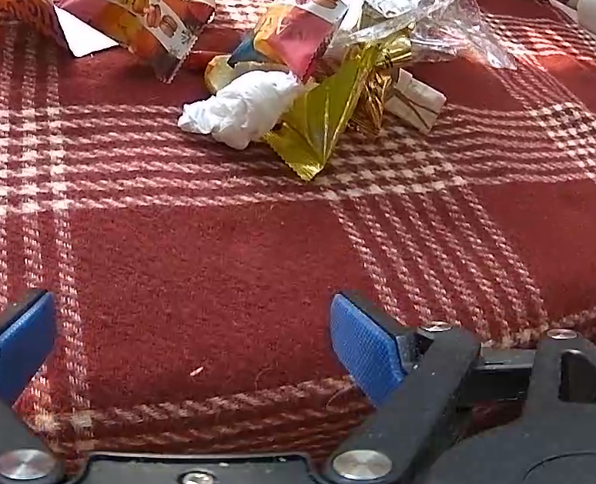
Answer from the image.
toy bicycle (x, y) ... Toy bicycle not found
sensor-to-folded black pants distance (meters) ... Can't see any folded black pants
distance from the crumpled tissue @ column 239, row 114 to point column 583, row 298 (meters) ... 0.200
